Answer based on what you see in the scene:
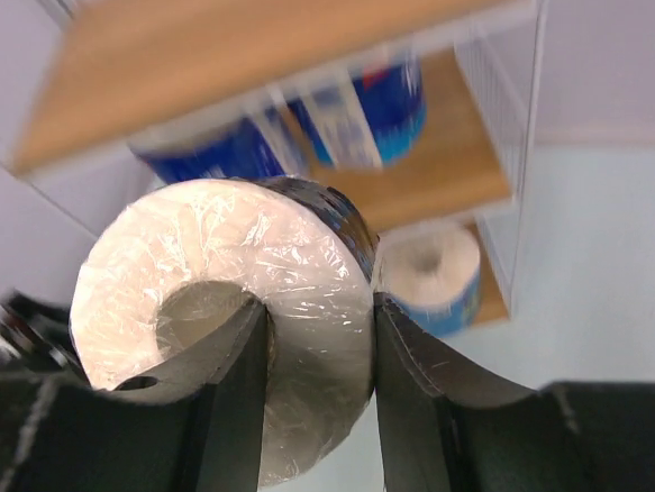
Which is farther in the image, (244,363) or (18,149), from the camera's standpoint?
(18,149)

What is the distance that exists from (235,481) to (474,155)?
12.67 inches

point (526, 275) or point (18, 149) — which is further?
point (526, 275)

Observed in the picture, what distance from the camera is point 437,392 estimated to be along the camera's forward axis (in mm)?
67

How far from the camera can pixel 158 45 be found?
268mm

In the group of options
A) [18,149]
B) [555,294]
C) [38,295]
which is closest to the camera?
[18,149]

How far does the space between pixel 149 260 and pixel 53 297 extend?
0.750 metres

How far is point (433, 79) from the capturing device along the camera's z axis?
0.412 metres

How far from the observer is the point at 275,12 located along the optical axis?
244mm

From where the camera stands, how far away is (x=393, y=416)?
93 mm

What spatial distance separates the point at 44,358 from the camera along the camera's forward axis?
335 millimetres

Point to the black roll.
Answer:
(229, 304)

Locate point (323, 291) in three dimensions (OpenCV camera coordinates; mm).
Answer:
(-1, 13, 129)

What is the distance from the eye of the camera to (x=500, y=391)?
0.222ft

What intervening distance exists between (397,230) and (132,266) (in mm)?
245

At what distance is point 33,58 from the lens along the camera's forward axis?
0.687 m

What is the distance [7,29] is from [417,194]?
2.252 ft

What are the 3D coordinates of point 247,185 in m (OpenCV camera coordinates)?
(-0.023, -0.018, 0.128)
